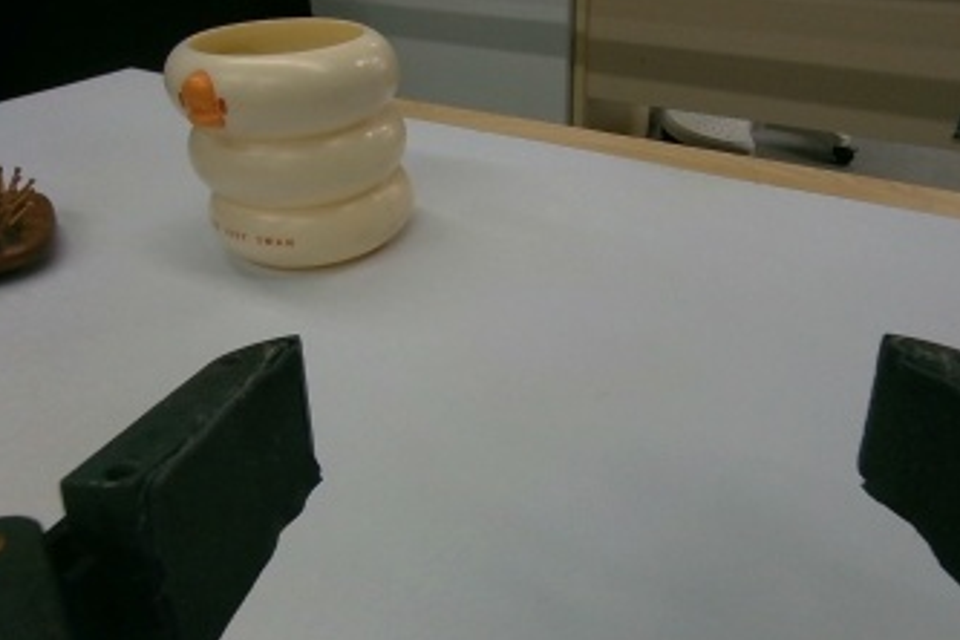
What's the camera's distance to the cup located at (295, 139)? 10.6 inches
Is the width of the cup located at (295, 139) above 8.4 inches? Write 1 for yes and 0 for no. 0
